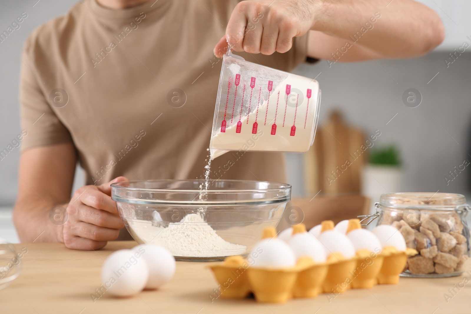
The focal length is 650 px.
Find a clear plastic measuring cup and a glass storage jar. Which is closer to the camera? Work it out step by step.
Clear plastic measuring cup: pixel (263, 109), depth: about 82.7 cm
Glass storage jar: pixel (429, 230), depth: about 72.5 cm
Compare the depths: 72.5 < 82.7
Answer: glass storage jar
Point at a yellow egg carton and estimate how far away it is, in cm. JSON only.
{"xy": [309, 273], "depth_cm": 64.7}
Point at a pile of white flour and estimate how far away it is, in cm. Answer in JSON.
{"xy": [185, 238], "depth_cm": 81.3}
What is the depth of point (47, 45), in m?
1.228
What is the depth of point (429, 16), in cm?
108.8
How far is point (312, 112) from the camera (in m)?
0.846
